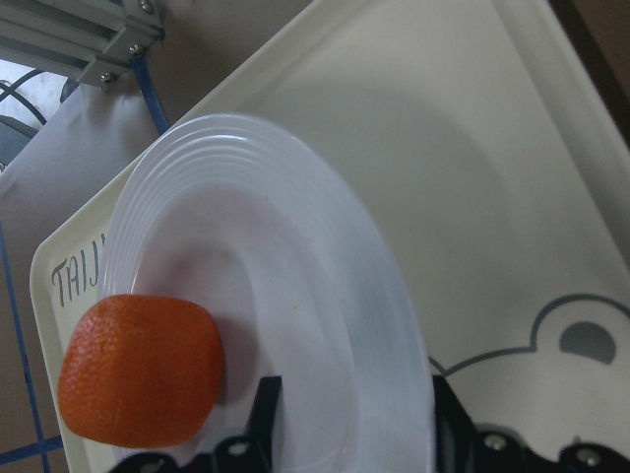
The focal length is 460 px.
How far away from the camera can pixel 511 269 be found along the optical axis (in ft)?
0.56

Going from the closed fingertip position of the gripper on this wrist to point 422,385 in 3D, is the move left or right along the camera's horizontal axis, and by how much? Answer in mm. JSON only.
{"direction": "right", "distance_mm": 19}

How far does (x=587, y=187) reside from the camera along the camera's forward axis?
0.15 meters

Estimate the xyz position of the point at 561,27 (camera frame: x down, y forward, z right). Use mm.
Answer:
(-74, 160, 86)

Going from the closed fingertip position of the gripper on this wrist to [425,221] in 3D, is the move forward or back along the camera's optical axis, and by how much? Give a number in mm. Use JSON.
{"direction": "forward", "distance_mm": 27}

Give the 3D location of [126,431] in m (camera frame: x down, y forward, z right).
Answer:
(0.081, 0.191, -0.080)

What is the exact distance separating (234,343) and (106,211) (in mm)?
141

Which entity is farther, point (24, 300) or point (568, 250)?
point (24, 300)

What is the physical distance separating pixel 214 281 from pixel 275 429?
109 mm

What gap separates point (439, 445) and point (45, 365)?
1.039ft

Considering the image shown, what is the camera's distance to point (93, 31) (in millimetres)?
259

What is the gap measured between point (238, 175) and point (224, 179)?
0.01m

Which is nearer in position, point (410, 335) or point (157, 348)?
point (410, 335)

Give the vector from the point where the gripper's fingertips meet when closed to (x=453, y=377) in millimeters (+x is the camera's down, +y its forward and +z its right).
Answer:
(-1, 22, 43)

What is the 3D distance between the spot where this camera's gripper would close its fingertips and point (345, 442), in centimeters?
4.7

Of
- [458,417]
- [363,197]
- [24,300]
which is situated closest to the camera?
[458,417]

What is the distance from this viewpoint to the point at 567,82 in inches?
6.19

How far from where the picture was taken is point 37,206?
1.210ft

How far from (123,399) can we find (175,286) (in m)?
0.07

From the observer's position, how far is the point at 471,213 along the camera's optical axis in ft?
0.58

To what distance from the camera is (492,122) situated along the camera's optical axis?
6.78 inches

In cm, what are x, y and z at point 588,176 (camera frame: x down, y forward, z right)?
(-2.0, 15.5, 9.2)

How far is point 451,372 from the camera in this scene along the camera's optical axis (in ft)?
0.60

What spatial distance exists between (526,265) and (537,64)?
0.07 m

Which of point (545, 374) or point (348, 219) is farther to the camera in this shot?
point (545, 374)

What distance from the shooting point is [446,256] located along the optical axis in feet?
0.60

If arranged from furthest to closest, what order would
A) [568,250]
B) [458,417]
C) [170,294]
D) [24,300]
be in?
[24,300], [170,294], [568,250], [458,417]
